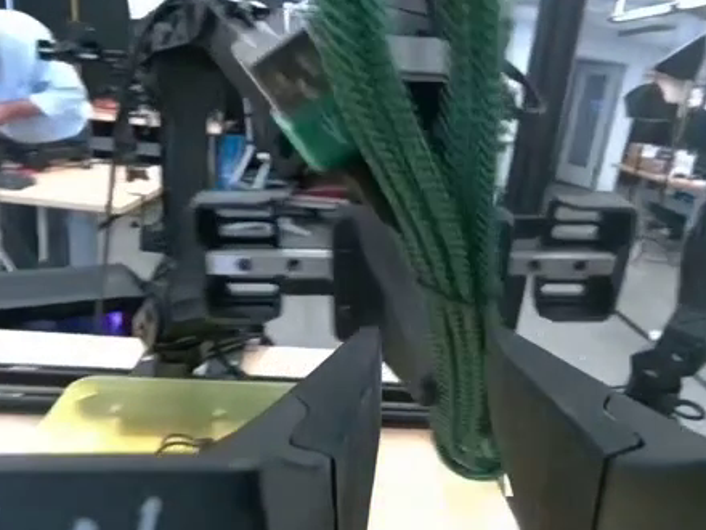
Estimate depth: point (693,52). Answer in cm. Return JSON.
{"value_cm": 318.8}
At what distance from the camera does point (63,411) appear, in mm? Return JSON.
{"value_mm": 546}
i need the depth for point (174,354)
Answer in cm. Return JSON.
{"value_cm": 59.9}
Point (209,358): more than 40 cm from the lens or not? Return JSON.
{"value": true}
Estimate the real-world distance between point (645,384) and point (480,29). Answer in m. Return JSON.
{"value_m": 0.642}
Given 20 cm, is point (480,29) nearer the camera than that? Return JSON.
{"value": true}
